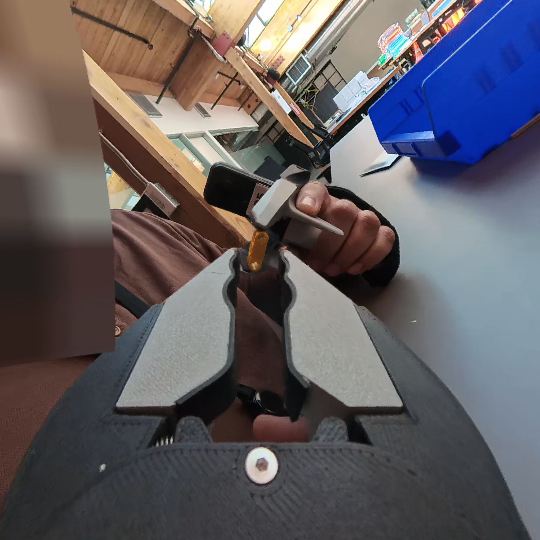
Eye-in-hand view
**Question:** How far away from the viewer does the point at (x=458, y=79) sit? In mm, please. Use a full sentence.
**Answer:** The camera sees the point at (x=458, y=79) at a depth of 260 mm.

**Question:** the point at (x=407, y=337) or the point at (x=472, y=206) nearer to camera
Use a full sentence.
**Answer:** Comparing the point at (x=407, y=337) and the point at (x=472, y=206), the smaller distance from the camera belongs to the point at (x=407, y=337).

**Question:** So which is further, the point at (x=178, y=158) or the point at (x=262, y=401)? Use a full sentence.
**Answer:** Ranking the point at (x=178, y=158) and the point at (x=262, y=401) by depth, the farther comes out as the point at (x=178, y=158).

**Question:** distance camera the point at (x=297, y=500)
In mm, please. Use a full sentence.
**Answer:** Looking through the camera, the point at (x=297, y=500) is about 45 mm away.

